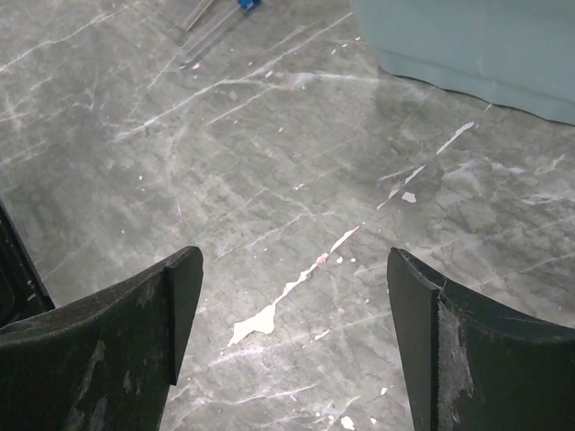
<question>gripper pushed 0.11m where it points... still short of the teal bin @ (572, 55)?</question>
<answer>No.</answer>
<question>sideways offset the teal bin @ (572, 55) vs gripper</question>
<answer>Right 0.119m.</answer>
